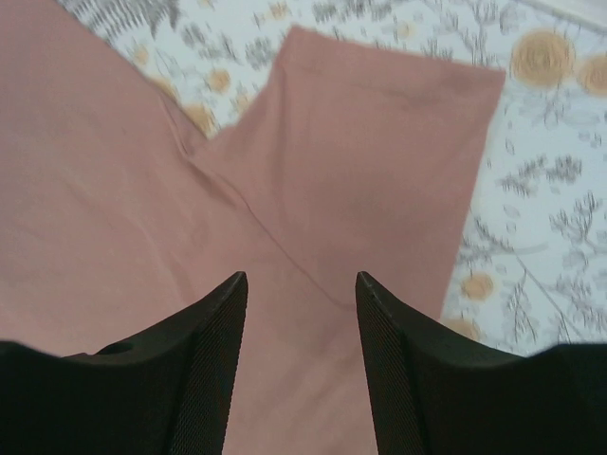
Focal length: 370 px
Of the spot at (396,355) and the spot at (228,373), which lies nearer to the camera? The spot at (396,355).
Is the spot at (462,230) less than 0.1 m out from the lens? Nope.
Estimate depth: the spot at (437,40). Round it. ~0.26 m.
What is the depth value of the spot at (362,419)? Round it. ~0.29 m.
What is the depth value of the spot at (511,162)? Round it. ~0.26 m.
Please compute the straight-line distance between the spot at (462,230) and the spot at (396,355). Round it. ~0.21 m.
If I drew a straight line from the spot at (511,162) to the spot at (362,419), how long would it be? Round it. ~0.22 m.
